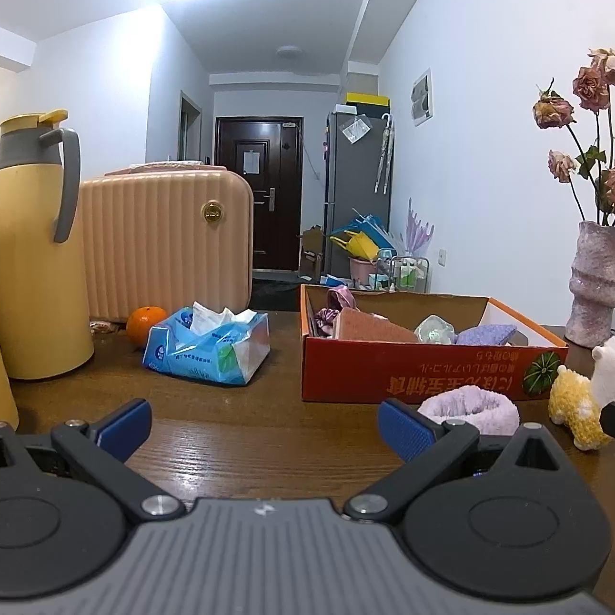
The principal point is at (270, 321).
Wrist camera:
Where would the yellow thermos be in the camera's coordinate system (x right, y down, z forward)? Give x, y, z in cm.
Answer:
[-24.9, -7.0, 32.0]
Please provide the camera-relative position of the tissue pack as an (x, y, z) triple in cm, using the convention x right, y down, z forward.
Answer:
[-6.0, 3.7, 38.4]
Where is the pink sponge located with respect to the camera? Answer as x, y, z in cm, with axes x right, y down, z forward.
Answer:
[11.6, 1.4, 37.8]
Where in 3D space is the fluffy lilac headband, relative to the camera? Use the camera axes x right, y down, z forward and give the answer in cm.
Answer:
[16.8, 7.9, 25.2]
